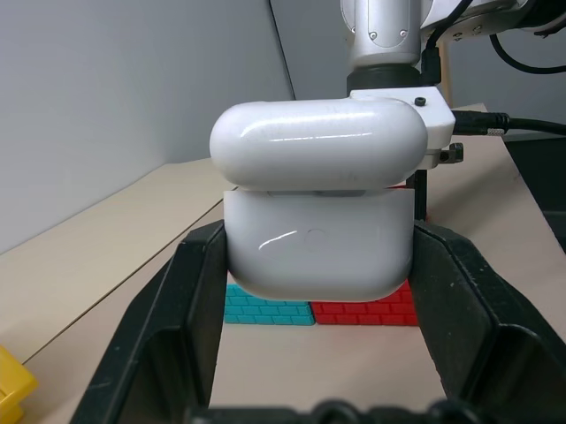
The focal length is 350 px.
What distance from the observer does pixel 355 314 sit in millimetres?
210

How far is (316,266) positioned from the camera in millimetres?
88

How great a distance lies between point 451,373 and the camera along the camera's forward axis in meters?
0.071

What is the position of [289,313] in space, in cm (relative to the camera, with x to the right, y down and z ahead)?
(0.4, 6.5, 22.7)

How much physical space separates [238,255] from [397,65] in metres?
0.190

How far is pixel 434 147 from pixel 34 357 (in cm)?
33.6

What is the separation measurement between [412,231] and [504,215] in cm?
24.1

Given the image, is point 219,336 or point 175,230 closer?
point 219,336

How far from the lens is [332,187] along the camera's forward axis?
8.1cm

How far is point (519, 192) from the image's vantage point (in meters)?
0.313

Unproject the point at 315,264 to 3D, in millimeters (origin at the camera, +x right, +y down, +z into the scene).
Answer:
(8, 13, 88)

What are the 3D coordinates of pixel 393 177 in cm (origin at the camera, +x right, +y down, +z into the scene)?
(2.5, -0.8, 7.8)

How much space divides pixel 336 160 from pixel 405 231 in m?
0.027

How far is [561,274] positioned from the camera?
7.98 inches

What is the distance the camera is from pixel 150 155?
0.892 m

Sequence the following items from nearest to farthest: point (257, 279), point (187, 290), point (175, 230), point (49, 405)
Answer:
point (187, 290) → point (257, 279) → point (49, 405) → point (175, 230)

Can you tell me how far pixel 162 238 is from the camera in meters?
0.449

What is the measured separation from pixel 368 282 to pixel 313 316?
146 millimetres

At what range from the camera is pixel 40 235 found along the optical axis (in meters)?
0.645

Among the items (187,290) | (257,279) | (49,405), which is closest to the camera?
(187,290)

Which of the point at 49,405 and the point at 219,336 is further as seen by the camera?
the point at 49,405

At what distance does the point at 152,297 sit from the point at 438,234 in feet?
0.210

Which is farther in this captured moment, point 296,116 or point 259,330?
point 259,330
